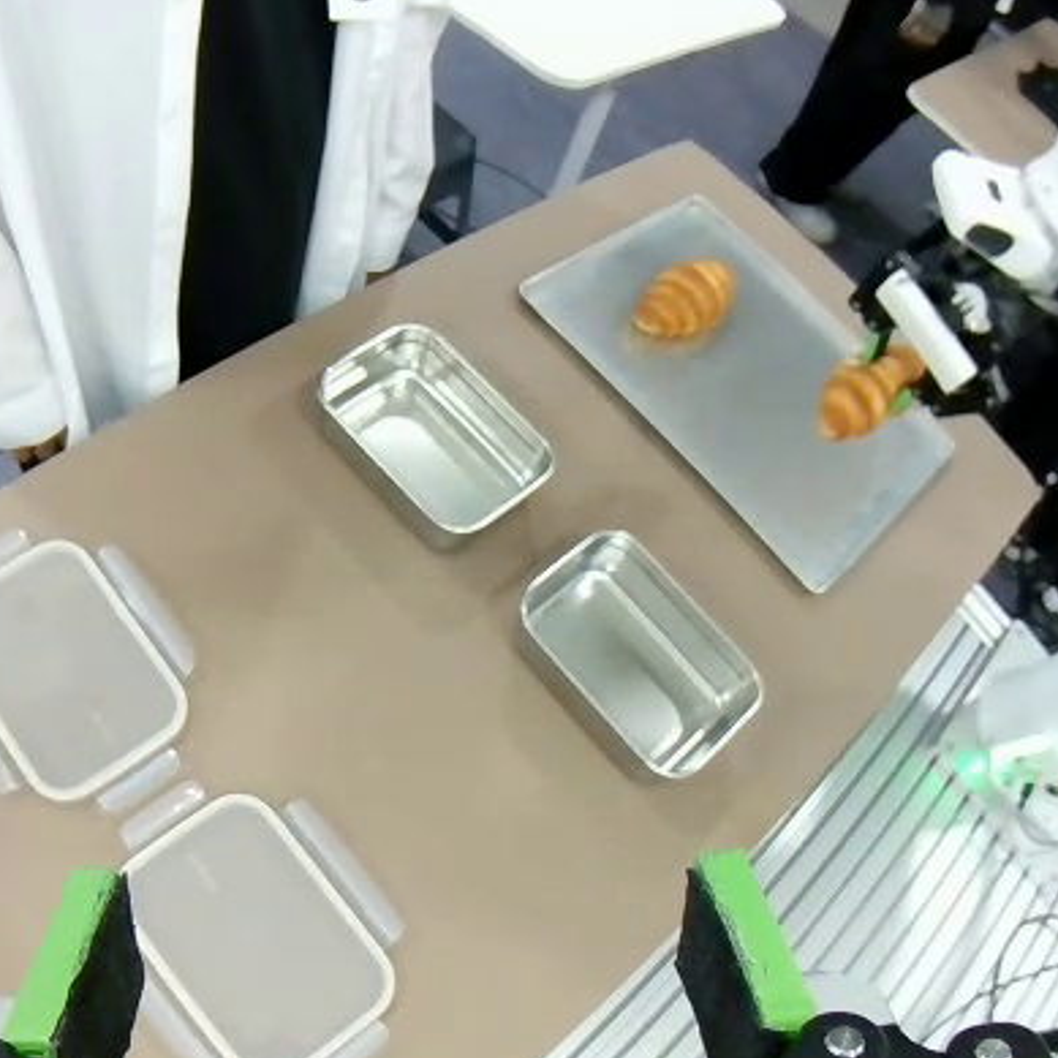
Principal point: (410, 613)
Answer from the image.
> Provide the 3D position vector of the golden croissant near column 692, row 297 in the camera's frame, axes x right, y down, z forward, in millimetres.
[277, -310, 911]
